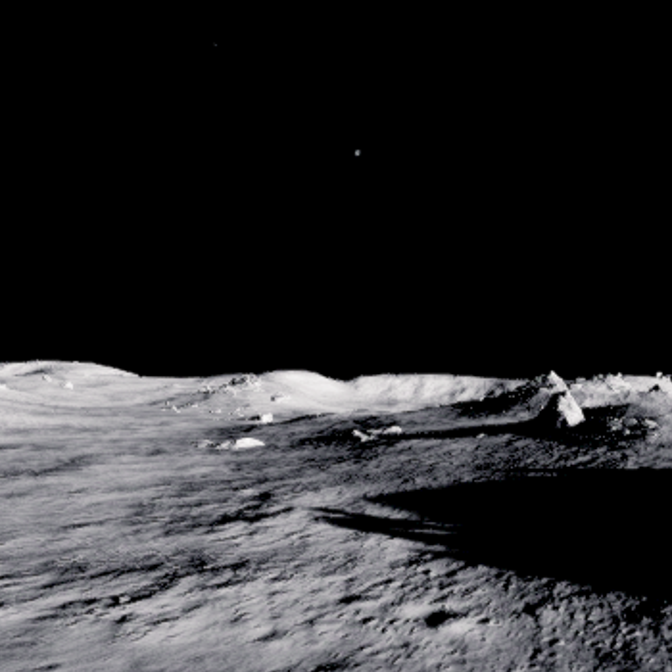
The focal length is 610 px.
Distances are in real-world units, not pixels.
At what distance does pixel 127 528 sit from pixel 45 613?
36.9ft

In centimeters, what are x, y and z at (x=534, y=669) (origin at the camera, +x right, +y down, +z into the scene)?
(488, 828, 1440)

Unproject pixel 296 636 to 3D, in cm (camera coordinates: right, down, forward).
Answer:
(-108, 840, 1628)

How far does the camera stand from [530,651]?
1535 centimetres

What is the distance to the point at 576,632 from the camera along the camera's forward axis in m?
16.4

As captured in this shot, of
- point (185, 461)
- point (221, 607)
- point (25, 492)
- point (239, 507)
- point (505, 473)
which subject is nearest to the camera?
point (221, 607)

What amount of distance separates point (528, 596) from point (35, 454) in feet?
174

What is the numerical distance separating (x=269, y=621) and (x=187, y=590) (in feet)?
13.0

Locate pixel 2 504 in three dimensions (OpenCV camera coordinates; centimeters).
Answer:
(-1855, 964, 3365)

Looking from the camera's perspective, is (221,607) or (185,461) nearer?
(221,607)

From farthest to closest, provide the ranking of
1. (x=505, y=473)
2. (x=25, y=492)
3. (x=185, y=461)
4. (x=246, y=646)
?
(x=185, y=461) → (x=505, y=473) → (x=25, y=492) → (x=246, y=646)

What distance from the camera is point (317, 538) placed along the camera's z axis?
27.4 meters

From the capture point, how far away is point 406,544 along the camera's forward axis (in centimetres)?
2626

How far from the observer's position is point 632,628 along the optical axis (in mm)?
16434

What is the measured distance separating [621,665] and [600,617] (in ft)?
9.87

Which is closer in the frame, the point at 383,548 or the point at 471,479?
the point at 383,548

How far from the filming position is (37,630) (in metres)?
16.2

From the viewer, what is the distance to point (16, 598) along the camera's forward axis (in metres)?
18.7

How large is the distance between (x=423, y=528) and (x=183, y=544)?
438 inches

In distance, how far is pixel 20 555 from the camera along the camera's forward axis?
23.4 metres

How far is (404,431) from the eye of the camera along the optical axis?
7412 cm

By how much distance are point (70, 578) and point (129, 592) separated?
9.04 ft

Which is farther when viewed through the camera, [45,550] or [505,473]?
[505,473]
